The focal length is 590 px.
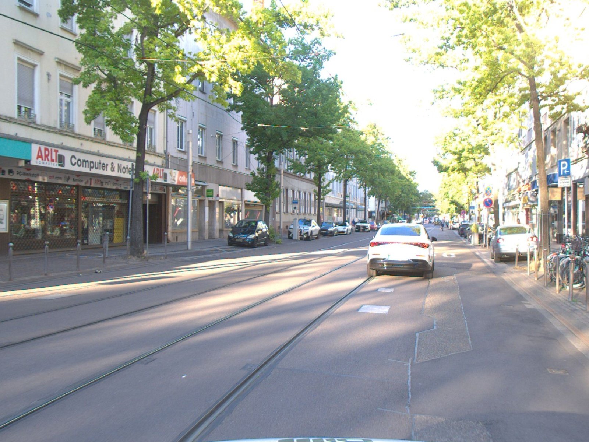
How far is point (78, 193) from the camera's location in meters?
26.7

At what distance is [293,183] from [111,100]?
142 ft

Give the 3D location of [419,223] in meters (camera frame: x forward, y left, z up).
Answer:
(17.35, -3.66, -0.08)

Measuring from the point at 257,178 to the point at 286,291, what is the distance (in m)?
30.0

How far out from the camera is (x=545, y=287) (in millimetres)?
14607

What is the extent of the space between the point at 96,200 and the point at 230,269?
40.6 feet

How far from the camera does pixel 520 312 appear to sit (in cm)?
1036

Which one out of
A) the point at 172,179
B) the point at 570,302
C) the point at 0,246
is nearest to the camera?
the point at 570,302

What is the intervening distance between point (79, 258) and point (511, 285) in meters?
15.5

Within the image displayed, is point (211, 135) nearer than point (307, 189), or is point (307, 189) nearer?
point (211, 135)

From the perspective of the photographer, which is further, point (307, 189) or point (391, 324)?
point (307, 189)

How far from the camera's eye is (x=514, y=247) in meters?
23.2

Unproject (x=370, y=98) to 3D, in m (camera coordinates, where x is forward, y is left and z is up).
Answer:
(72.72, -9.34, 14.29)

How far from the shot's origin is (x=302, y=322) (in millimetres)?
8923

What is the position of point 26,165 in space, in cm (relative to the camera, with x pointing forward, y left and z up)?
(2087, 943, 185)

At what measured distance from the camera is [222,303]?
11.0 metres

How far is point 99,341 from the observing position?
24.3 ft

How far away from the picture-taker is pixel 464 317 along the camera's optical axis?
33.0ft

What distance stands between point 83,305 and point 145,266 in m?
10.2

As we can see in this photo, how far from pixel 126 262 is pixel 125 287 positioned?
7.87m

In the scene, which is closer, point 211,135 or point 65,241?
point 65,241

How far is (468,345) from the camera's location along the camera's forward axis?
7.80m

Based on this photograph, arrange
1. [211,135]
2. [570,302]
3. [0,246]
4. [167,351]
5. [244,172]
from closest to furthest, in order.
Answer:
[167,351]
[570,302]
[0,246]
[211,135]
[244,172]
